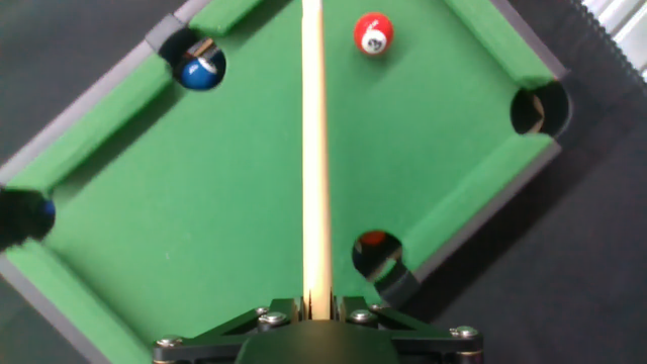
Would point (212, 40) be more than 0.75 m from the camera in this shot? no
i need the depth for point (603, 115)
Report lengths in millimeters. Roughly 384 mm from the viewpoint.
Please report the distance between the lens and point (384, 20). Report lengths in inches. 11.5 in or so.
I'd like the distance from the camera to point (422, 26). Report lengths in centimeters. The camera is 31.7 cm from point (422, 26).
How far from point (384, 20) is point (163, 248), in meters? Straight line: 0.208 m.
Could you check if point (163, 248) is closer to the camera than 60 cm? yes
